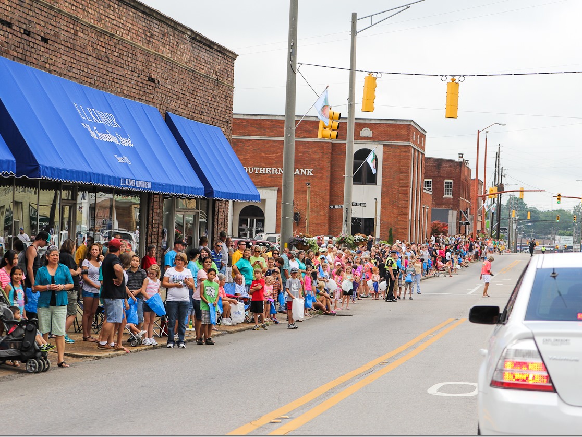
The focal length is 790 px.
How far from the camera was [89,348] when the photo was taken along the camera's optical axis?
13.2 m

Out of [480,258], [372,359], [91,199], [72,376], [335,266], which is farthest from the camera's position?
[480,258]

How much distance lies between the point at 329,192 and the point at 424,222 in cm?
1399

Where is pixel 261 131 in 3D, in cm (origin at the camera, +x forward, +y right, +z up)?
(5653, -212, 622)

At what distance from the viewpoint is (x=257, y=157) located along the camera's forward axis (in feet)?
187

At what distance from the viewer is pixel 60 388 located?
31.5 ft

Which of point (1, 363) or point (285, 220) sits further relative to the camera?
point (285, 220)

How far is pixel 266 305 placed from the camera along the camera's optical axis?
18.7m

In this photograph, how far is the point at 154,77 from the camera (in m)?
19.8

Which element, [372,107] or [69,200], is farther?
[372,107]

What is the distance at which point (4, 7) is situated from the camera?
46.3 feet

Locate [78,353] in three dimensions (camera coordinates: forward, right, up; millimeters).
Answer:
(12601, -3393, -2148)

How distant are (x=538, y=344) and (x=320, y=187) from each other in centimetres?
5175

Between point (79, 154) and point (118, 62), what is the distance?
3.94 m

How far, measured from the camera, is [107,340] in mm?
13073

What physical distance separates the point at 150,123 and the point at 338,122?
942cm

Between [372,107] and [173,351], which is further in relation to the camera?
[372,107]

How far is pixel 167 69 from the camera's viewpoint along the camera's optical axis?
803 inches

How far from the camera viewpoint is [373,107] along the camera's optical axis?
24.4 meters

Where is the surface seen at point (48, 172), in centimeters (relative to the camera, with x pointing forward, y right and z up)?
(1367, -419, 80)

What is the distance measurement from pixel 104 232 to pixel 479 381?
14467 mm

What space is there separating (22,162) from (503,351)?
10.6 metres

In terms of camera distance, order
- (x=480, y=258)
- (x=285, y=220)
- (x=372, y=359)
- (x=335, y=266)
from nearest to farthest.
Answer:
(x=372, y=359) → (x=285, y=220) → (x=335, y=266) → (x=480, y=258)
